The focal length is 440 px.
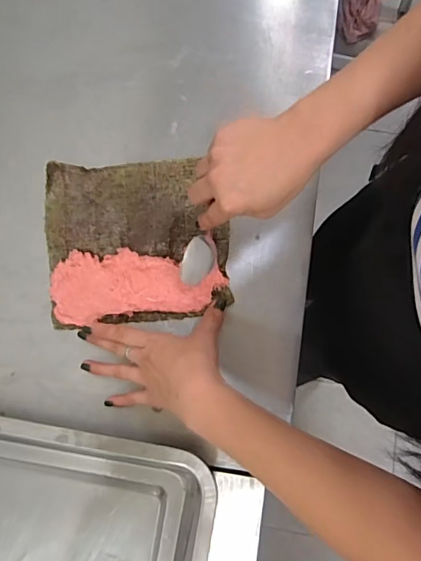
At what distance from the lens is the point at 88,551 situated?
437mm

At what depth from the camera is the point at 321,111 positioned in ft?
1.12

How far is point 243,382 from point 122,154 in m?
0.30

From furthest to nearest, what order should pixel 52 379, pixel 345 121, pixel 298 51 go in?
pixel 298 51 → pixel 52 379 → pixel 345 121

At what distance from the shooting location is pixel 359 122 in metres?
0.34

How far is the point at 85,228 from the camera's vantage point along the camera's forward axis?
0.49 meters

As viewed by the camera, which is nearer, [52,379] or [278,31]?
[52,379]

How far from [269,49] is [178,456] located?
0.47 metres

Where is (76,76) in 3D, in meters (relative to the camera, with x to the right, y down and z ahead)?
(-0.164, -0.250, 0.544)

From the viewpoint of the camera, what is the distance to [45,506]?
43.9 cm

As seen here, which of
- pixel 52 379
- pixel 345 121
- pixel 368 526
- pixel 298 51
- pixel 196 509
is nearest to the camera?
pixel 368 526

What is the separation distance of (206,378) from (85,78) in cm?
40.0

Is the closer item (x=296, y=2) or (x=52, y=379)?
(x=52, y=379)

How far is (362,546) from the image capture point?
29.2 centimetres

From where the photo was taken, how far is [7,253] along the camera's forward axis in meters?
0.50

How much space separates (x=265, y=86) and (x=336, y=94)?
0.22 meters

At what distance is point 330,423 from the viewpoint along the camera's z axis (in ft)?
3.82

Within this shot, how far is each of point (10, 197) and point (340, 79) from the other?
14.97 inches

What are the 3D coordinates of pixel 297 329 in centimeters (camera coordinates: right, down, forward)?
(9.3, 5.2, 47.5)

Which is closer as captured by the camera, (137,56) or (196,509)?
(196,509)

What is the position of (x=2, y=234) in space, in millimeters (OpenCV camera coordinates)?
(-237, -52, 506)

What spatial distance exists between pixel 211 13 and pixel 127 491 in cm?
55.8

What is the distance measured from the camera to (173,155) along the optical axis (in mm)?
524
